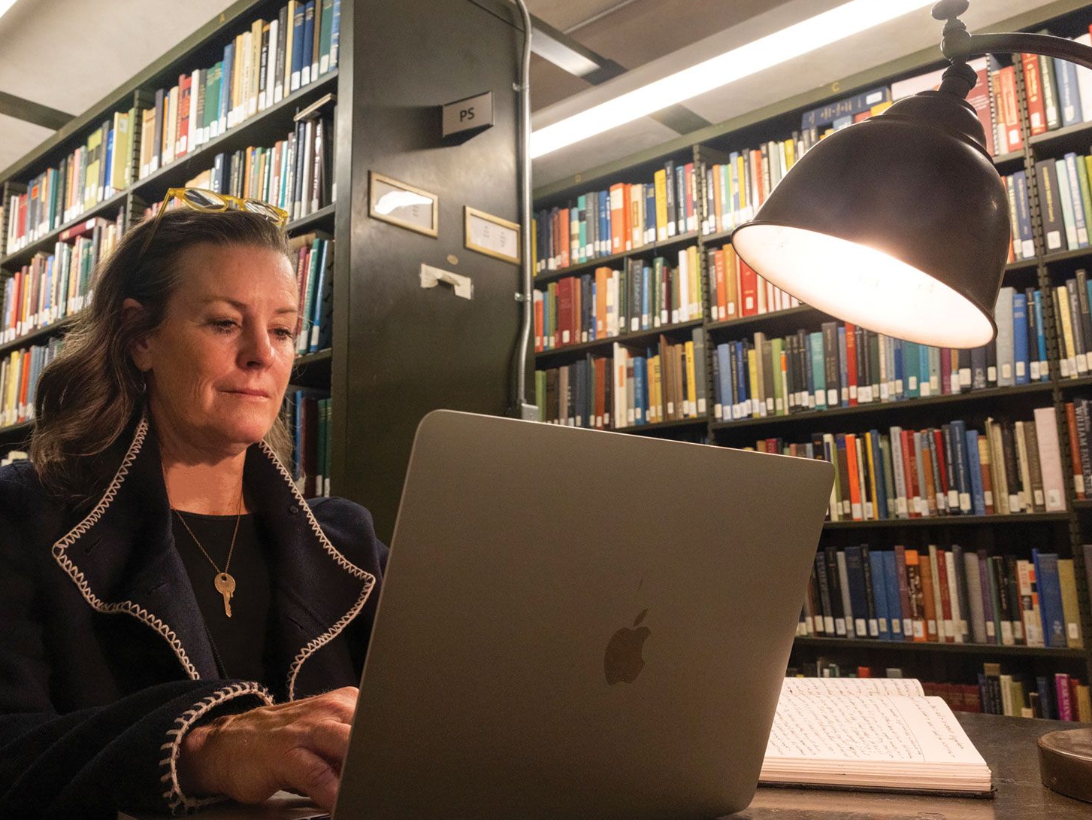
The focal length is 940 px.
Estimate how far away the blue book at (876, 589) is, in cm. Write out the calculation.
Edges: (874, 551), (880, 639)
True span ≈ 28.0 cm
Apparent span = √((880 − 874)² + (639 − 551)²) = 88 px
Distance = focal length × true span / apparent span = 940 × 28.0 / 88 = 299.1 cm
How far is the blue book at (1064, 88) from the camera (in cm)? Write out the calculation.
Edges: (1062, 59), (1073, 123)
True span ≈ 19.1 cm
Apparent span = √((1073 − 1062)² + (123 − 59)²) = 65 px
Distance = focal length × true span / apparent span = 940 × 19.1 / 65 = 276.2 cm
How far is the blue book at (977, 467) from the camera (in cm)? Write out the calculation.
Edges: (975, 430), (980, 515)
True span ≈ 25.5 cm
Apparent span = √((980 − 975)² + (515 − 430)²) = 85 px
Distance = focal length × true span / apparent span = 940 × 25.5 / 85 = 282.0 cm
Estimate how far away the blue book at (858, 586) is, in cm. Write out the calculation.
Edges: (854, 546), (865, 636)
True span ≈ 29.2 cm
Apparent span = √((865 − 854)² + (636 − 546)²) = 91 px
Distance = focal length × true span / apparent span = 940 × 29.2 / 91 = 301.6 cm
